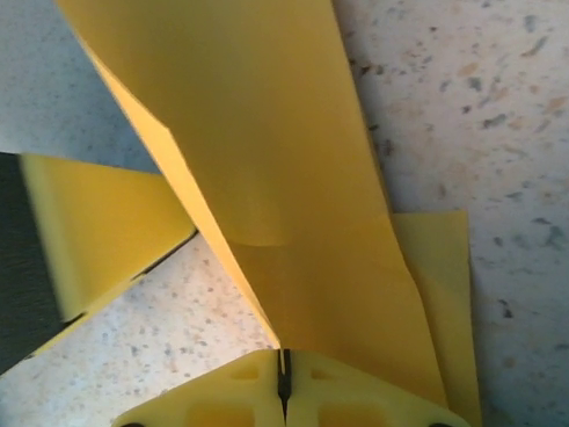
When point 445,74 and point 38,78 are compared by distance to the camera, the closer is point 445,74.
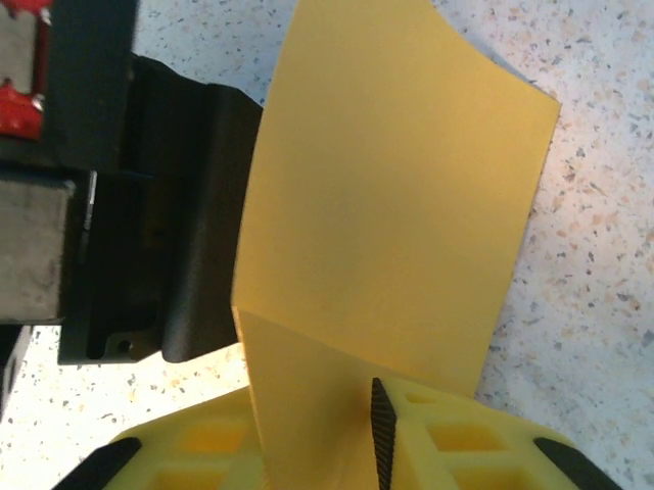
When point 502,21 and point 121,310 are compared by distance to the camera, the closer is point 121,310.
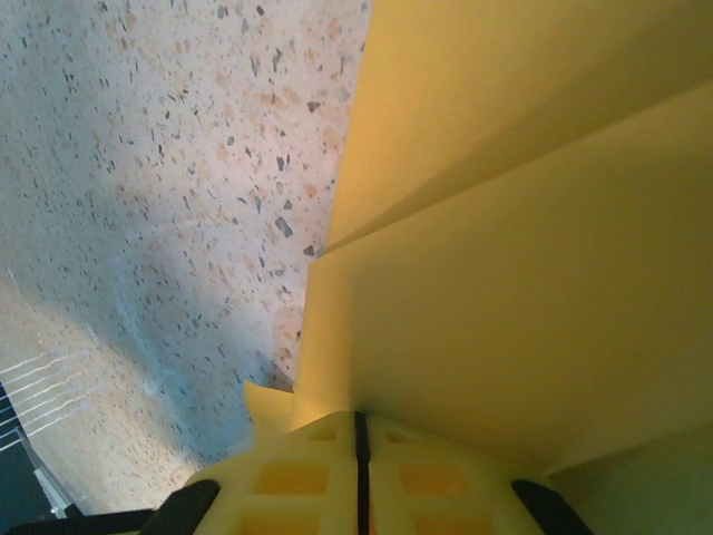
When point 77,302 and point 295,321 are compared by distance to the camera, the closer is point 295,321.
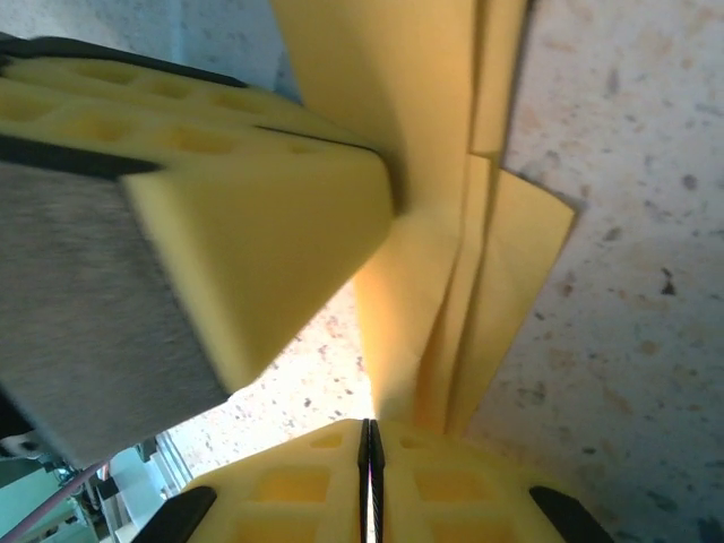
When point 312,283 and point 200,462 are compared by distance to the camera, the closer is point 312,283.
